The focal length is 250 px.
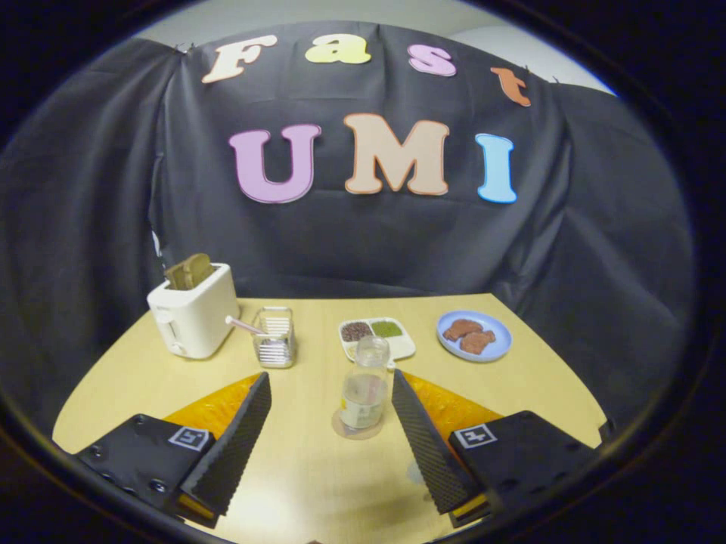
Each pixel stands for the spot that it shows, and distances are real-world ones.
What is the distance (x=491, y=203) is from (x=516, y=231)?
15.8cm

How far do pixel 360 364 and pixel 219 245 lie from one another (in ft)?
2.38

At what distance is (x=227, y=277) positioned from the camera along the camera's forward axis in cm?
48.9

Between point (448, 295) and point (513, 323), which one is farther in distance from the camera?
point (448, 295)

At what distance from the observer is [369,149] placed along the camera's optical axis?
0.69 m

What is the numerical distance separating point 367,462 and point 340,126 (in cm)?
92.5

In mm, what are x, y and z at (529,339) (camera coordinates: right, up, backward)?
(454, -199, -532)

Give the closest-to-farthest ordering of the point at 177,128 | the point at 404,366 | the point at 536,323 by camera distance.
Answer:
the point at 404,366 < the point at 177,128 < the point at 536,323

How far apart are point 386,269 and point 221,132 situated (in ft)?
2.61

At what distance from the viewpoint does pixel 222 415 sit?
78 mm

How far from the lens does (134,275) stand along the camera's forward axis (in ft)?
1.92

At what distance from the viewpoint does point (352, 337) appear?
0.53 meters

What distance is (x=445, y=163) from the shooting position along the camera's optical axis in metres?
0.73

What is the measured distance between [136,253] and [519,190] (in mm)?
1425

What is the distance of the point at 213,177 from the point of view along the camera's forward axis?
0.66 m

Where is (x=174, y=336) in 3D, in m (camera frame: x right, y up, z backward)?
(-0.354, -0.138, -0.354)

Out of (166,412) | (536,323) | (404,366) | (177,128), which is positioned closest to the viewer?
(166,412)

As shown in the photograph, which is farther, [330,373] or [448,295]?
[448,295]

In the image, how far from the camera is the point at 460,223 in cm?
80.5

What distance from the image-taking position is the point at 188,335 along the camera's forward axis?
36.1 cm

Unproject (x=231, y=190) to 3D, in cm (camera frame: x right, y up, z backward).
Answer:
(-41.8, 31.1, -68.6)

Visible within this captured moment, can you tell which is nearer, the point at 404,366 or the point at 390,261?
the point at 404,366

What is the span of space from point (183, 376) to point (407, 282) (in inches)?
29.33
